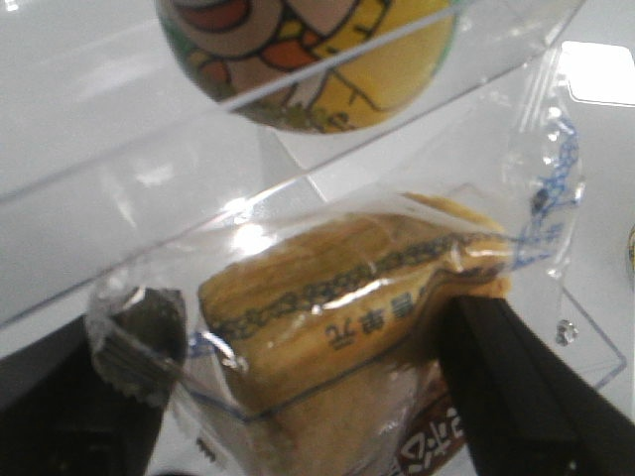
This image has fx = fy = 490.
I'm trying to figure out if pixel column 460, row 155 or pixel column 555, row 389 is closer to the camera. Which?
A) pixel column 460, row 155 B) pixel column 555, row 389
Answer:
B
I'm trying to figure out if pixel column 408, row 303 or pixel column 15, row 169 is closer to the camera. Which?
A) pixel column 408, row 303 B) pixel column 15, row 169
Answer:
A
I'm trying to figure out if pixel column 408, row 147 or pixel column 516, row 316 is closer to the camera. Which?
A) pixel column 408, row 147 B) pixel column 516, row 316
Answer:
B
Estimate the camera's range to pixel column 310, row 71.
A) 1.1 cm B) 2.3 cm C) 4.7 cm D) 9.9 cm
Answer:
D
Please estimate how far pixel column 310, row 71 lies from pixel column 408, row 147.
A) 123.5 cm B) 269.8 cm C) 56.5 cm D) 25.9 cm
Answer:
D
